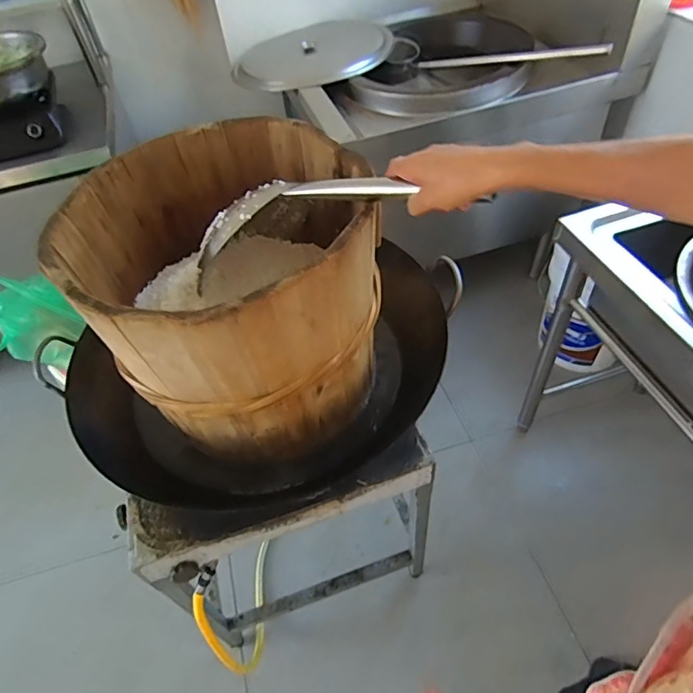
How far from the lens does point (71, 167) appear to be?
53.88 inches

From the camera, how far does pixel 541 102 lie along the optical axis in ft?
4.488

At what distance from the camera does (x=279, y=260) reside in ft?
2.371

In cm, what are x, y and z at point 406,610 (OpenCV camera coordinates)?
(15.0, 66.1, 124.4)

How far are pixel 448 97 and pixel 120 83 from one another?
1.225 m

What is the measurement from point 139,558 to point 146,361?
388 mm

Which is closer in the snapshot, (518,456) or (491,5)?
(518,456)

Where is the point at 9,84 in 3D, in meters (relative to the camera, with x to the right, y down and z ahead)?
(-0.877, -0.681, 1.296)

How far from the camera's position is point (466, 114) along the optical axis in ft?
4.523

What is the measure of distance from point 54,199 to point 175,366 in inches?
45.48

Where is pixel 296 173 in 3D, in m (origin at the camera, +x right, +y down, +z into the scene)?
(-0.076, -0.262, 0.762)

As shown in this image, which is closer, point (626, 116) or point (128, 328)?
point (128, 328)

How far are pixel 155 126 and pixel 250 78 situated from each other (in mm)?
567

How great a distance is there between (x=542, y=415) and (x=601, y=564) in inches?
16.15

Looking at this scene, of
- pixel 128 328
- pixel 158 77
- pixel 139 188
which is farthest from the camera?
pixel 158 77

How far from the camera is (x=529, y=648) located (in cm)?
119.3

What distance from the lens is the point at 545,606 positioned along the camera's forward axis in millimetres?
1252

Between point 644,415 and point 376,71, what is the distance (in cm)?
126.9

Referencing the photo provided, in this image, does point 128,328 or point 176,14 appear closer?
point 128,328

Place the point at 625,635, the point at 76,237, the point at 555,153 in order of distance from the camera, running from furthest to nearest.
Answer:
the point at 625,635
the point at 76,237
the point at 555,153

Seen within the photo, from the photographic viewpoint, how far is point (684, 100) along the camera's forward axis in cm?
135.9

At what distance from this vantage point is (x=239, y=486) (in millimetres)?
708

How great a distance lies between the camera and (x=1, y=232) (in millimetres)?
1421
